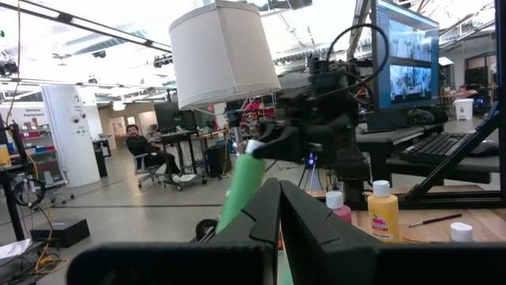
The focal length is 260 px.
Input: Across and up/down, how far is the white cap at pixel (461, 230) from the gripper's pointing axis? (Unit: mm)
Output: right: 264 mm / down: 168 mm
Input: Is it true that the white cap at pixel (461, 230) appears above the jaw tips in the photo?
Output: no
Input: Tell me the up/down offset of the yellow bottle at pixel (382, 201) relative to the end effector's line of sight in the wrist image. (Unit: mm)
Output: down: 168 mm
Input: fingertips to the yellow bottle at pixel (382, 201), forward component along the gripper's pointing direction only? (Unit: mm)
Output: about 255 mm
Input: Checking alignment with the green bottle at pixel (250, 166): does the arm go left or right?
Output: left
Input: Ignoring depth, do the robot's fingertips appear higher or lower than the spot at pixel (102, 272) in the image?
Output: higher
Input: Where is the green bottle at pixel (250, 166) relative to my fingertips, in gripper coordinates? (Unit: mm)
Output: left: 18 mm / down: 89 mm / forward: 216 mm
